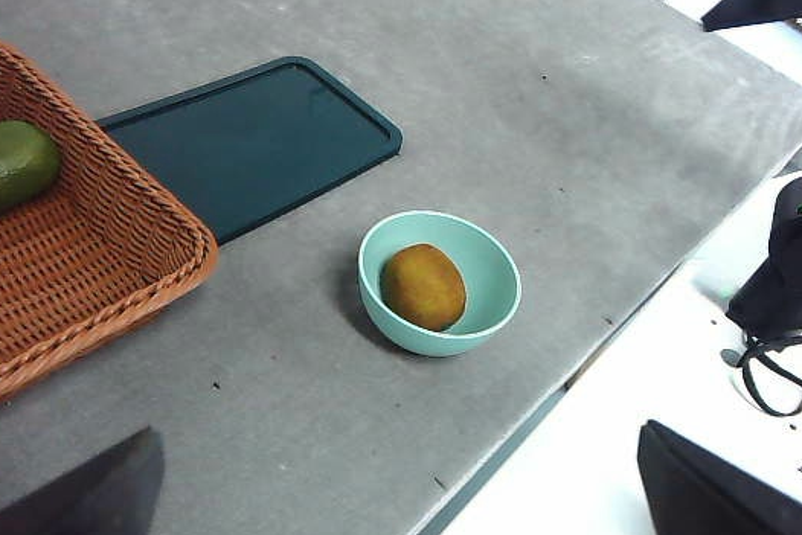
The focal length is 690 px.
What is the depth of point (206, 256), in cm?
44.4
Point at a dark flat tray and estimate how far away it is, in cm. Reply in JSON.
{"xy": [250, 140], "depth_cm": 61.7}
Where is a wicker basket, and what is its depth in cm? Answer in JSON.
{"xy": [43, 275], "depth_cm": 46.8}
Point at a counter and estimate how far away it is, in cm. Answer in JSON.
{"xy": [560, 110], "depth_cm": 77.7}
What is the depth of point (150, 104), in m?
0.61
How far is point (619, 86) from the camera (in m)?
0.85
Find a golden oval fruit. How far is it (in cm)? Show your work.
Pixel: (423, 287)
Opposite edges: (395, 253), (453, 324)
Size in pixels = √((453 − 395)² + (324 − 253)²) = 92 px
Real size ≈ 6.8 cm
Depth = focal length × real size ÷ size in pixels = 690 × 6.8 ÷ 92 = 51.0 cm
